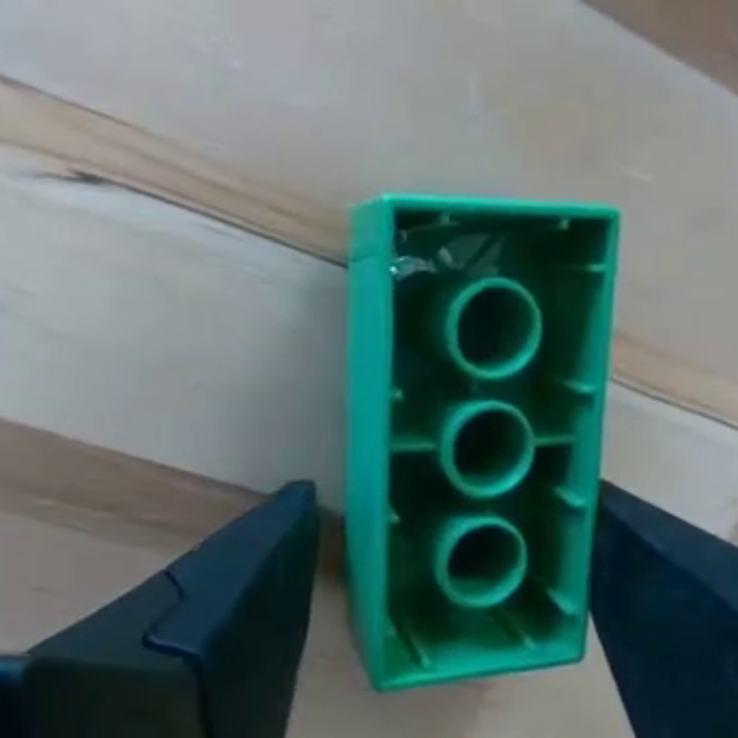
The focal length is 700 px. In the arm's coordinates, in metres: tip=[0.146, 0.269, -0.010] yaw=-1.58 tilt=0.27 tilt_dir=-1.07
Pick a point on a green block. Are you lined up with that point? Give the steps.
Green block: at (485, 465)
Going straight down, the gripper lands at: (453, 507)
Gap right in the image ≈ 0.000 m
Gap up in the image ≈ 0.011 m
Image right, in the arm's axes = (cos(yaw), sin(yaw)) = (cos(-1.58), sin(-1.58)) = (-0.009, -1.000)
Image up, in the arm's axes = (-sin(yaw), cos(yaw)) = (1.000, -0.009)
Move = gap right · image right + gap up · image up = 0.000 · (-0.009, -1.000) + 0.011 · (1.000, -0.009) = (0.011, 0.000) m
New position = tip + move = (0.146, 0.269) + (0.011, 0.000) = (0.157, 0.269) m
Length of the move = √(0.011² + 0.000²) = 0.011 m
Lined up (within 0.02 m)? 0.011 < 0.02, so yes
